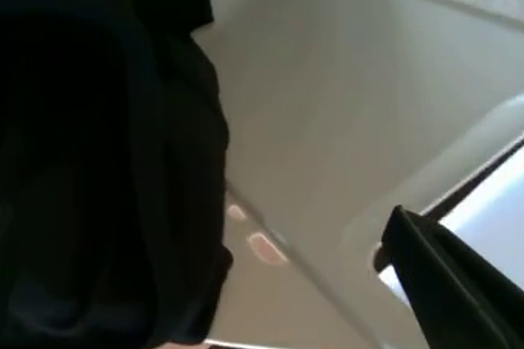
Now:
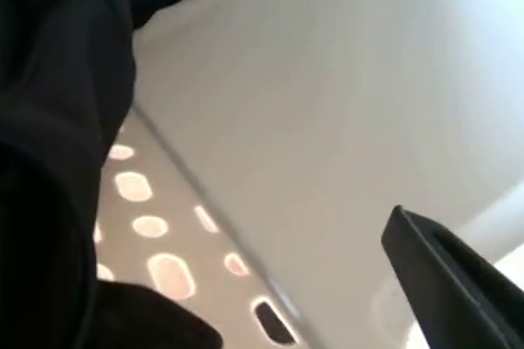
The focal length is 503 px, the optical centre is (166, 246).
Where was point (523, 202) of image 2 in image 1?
[458, 154]
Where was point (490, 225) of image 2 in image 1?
[434, 172]
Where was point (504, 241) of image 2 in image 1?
[445, 182]
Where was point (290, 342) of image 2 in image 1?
[279, 260]
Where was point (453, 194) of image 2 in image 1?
[407, 153]
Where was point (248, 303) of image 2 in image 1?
[247, 237]
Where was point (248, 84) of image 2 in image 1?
[246, 90]
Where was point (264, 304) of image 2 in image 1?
[259, 237]
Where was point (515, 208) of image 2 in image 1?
[453, 159]
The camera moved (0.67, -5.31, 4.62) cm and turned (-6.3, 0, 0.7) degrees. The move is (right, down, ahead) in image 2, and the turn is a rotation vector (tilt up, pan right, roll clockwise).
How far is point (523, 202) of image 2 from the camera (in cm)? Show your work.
Match in image 1: (458, 154)
Lens distortion: too large to triangulate
Depth by eye ~ 17.5 cm
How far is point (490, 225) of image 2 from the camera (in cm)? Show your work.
Match in image 1: (434, 172)
Lens distortion: small
Without the rotation = (434, 172) rotated by (6.3, 0, -0.7) degrees = (439, 111)
Shift in y = 111 - 225 = -114 px
Pixels from centre = 111 - 246 = -135 px
Depth = (focal length * move down - pixels from centre * move ahead) / shift = (503 * (-5.31) - (-135) * 4.62) / (-114) = (-2670.93 - (-623.7)) / (-114) = -2047.23 / (-114) = 18.0 cm
